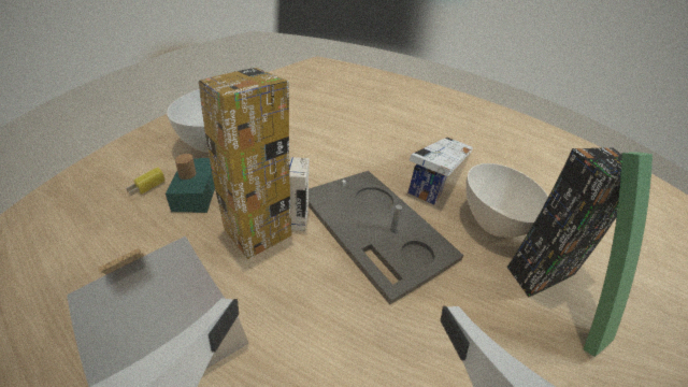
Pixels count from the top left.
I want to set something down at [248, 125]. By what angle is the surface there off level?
90°
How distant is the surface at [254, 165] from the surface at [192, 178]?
6.1 inches
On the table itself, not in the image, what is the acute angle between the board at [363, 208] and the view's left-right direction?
57°
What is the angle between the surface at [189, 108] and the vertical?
20°
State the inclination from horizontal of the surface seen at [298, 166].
0°
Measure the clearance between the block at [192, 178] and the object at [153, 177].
1.2 inches
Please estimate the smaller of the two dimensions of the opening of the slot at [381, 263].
0.5 inches
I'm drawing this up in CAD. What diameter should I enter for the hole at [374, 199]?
1.9 inches
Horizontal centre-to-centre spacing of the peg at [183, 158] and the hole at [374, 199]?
9.6 inches
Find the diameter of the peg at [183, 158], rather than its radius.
0.9 inches
